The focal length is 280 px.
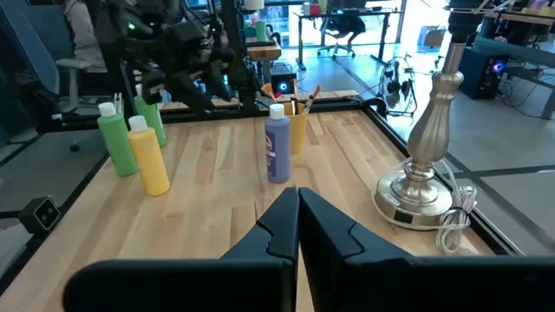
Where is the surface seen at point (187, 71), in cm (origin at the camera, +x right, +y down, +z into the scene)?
(-14.9, -14.2, 47.8)

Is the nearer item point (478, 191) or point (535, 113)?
point (478, 191)

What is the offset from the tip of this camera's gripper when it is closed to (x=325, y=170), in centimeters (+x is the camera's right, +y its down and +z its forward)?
(10.0, 1.4, 51.9)

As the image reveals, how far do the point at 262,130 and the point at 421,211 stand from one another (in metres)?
0.474

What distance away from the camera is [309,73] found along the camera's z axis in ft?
12.657

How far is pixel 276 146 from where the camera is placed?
551 millimetres

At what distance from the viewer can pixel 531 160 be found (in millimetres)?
2066

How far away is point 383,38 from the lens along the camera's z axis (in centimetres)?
419.2

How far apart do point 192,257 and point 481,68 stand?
11.551 feet

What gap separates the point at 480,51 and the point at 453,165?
65.29 inches

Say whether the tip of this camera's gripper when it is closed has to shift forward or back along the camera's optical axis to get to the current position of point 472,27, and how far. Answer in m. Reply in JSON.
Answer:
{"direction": "forward", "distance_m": 0.227}

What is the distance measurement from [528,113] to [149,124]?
3509 millimetres

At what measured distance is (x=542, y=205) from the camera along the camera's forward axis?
1.662m

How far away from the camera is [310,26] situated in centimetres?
428.2

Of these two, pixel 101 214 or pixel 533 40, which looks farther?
pixel 533 40

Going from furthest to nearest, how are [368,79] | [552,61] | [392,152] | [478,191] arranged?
1. [368,79]
2. [552,61]
3. [478,191]
4. [392,152]

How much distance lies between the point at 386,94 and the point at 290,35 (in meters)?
2.237

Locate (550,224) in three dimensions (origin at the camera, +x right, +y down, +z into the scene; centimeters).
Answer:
(150.5, 38.1, 153.3)

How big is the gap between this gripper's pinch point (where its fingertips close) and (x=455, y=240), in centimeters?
42.0

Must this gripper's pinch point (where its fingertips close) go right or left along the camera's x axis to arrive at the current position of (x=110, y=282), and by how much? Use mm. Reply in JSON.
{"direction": "left", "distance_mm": 31}

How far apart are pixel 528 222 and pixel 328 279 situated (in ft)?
6.757

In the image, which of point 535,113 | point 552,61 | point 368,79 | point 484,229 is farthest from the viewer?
point 368,79

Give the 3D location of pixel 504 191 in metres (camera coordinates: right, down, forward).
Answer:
(1.464, 0.229, 1.788)

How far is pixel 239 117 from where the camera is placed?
0.891m

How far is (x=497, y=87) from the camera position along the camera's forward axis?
3.043 metres

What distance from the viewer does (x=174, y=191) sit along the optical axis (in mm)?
579
